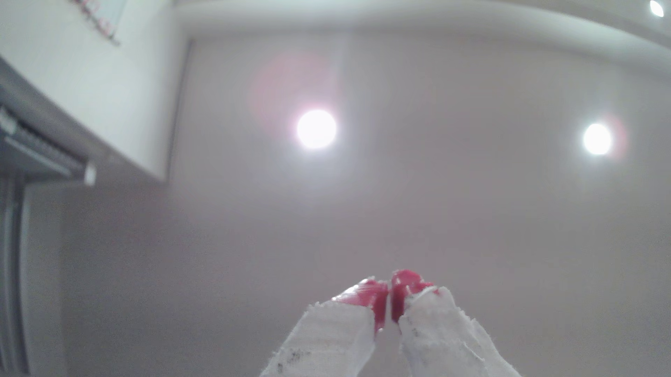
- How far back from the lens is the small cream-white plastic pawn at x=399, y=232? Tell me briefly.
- There isn't a small cream-white plastic pawn in this view.
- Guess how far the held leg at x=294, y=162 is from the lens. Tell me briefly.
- I can't tell, because I don't see any held leg.
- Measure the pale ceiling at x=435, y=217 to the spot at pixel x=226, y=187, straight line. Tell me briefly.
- Estimated: 16.8 in.
